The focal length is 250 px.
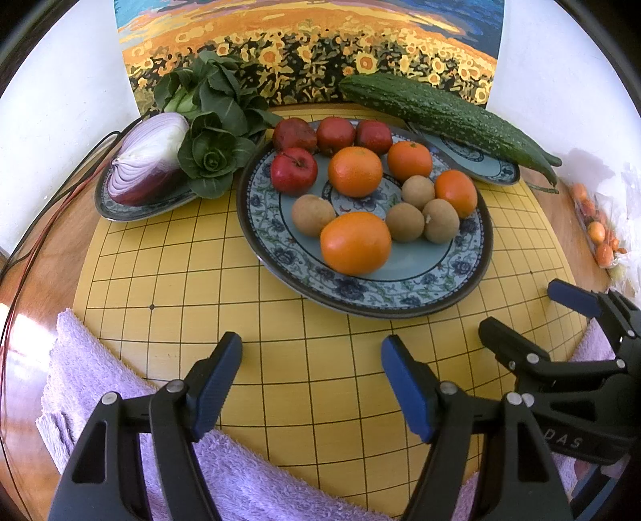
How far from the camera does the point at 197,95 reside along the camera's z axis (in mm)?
141

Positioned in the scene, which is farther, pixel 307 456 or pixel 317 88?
pixel 317 88

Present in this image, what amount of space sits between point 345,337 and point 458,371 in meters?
0.07

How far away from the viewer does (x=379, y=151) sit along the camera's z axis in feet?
0.54

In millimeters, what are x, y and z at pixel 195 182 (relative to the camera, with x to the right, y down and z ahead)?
(-75, -60, 140)

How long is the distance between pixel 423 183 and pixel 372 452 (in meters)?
0.16

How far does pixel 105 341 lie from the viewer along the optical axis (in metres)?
0.12

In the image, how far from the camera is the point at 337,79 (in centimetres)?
21.9

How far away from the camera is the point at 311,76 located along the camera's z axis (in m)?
0.21

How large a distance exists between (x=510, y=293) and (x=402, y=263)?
9.5cm

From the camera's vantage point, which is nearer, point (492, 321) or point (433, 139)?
point (492, 321)

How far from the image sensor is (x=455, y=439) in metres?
0.05

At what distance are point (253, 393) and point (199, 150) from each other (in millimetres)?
150

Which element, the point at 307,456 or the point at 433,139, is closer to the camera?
the point at 307,456

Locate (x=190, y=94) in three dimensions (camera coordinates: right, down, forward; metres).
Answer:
(-0.103, -0.154, 0.151)

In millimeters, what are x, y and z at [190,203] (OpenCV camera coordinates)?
(-91, -53, 166)

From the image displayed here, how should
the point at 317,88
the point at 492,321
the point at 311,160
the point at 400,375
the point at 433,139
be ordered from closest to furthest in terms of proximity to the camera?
the point at 400,375
the point at 492,321
the point at 311,160
the point at 433,139
the point at 317,88

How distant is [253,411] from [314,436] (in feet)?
0.11

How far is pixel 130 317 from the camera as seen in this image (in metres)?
0.13

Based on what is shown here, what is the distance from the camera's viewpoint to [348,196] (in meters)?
0.16

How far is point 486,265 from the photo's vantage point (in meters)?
0.12

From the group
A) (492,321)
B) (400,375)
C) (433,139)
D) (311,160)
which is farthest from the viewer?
(433,139)

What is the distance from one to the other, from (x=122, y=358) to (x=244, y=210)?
12.2 cm
